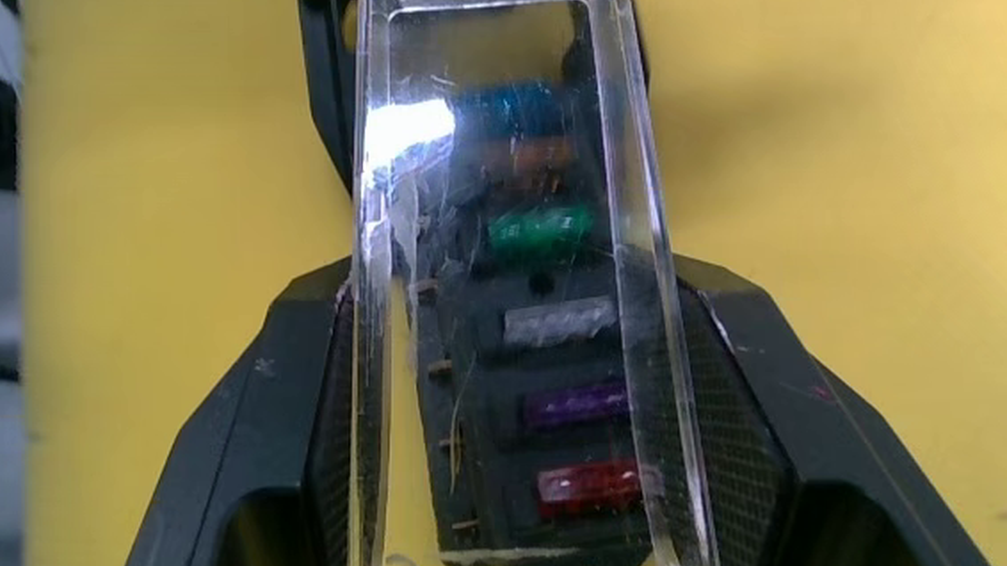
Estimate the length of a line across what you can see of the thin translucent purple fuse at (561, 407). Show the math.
Real size ≈ 1.2 cm
Opposite edges: (524, 414), (626, 397)
Size in pixels = sqrt((626 - 524)^2 + (414 - 397)^2) = 103 px
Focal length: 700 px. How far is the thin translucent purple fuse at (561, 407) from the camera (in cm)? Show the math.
Distance from the camera = focal length * real size / size in pixels = 700 * 1.2 / 103 = 8.2 cm
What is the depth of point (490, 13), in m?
0.105
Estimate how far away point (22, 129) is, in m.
0.177
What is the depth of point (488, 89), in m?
0.103
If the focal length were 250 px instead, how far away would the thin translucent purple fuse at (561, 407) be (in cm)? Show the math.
Distance from the camera = focal length * real size / size in pixels = 250 * 1.2 / 103 = 2.9 cm
